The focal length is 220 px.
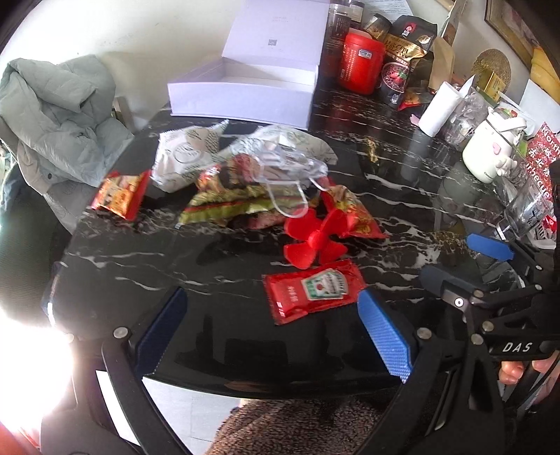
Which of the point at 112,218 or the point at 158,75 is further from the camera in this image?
the point at 158,75

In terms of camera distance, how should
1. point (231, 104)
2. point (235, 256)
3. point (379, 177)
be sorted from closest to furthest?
point (235, 256) → point (379, 177) → point (231, 104)

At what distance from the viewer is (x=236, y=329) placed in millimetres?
136

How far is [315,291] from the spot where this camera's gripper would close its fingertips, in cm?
3.8

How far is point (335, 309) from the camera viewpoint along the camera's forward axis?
0.149m

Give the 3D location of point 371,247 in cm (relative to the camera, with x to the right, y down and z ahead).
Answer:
(9.1, 2.2, 18.2)

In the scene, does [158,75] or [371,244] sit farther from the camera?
[158,75]

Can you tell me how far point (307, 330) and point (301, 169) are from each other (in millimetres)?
119

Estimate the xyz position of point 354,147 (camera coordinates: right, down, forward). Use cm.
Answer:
(11.4, -10.9, 27.6)

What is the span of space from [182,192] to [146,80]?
755 mm

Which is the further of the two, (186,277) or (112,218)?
(112,218)

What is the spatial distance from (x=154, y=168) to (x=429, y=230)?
0.299m

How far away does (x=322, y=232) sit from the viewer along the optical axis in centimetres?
15.3

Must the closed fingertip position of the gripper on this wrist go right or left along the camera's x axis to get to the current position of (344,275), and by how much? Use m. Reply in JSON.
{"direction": "right", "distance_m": 0.057}

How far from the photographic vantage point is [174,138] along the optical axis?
180 mm

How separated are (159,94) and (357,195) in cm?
83.2

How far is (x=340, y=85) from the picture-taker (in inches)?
17.51

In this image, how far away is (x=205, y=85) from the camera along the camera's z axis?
0.823 ft

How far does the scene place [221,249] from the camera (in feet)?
0.562

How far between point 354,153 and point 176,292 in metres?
0.266

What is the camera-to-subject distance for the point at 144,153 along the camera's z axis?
0.789ft

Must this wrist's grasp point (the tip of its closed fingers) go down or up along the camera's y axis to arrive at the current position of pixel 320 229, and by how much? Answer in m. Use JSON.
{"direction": "up", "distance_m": 0.031}

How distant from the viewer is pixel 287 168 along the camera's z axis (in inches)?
6.08

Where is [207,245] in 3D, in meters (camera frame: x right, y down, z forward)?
(-0.055, 0.017, 0.172)

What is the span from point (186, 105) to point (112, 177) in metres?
0.176

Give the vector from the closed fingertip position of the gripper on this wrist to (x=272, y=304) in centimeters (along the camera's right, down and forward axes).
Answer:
(0.0, 2.3, 1.7)

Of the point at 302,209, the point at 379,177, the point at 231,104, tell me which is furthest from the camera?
the point at 231,104
